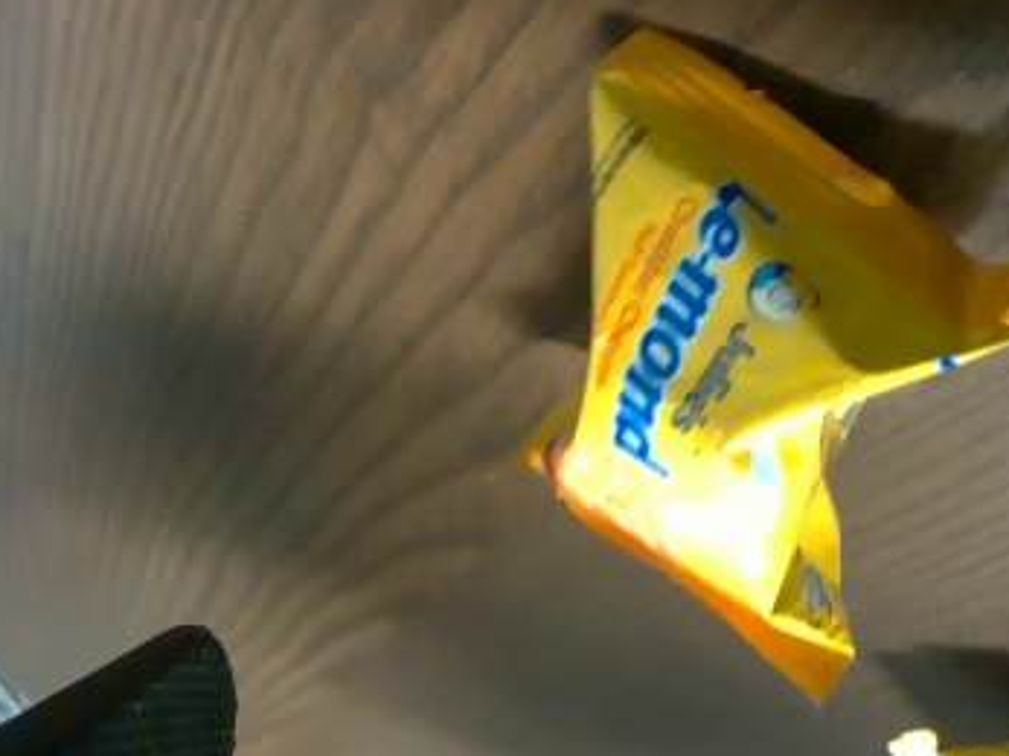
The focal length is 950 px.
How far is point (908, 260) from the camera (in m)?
0.110
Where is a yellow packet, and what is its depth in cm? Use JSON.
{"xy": [792, 298], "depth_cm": 10.9}
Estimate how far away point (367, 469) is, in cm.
23.3
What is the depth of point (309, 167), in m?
0.179
